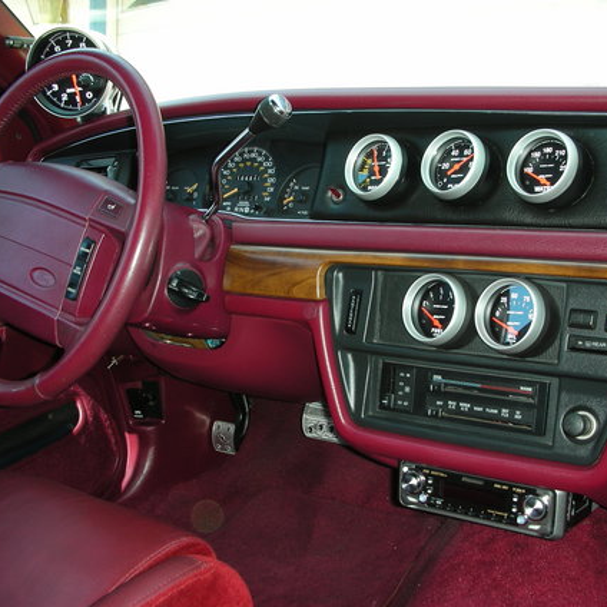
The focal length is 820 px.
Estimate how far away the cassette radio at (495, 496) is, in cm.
93.2
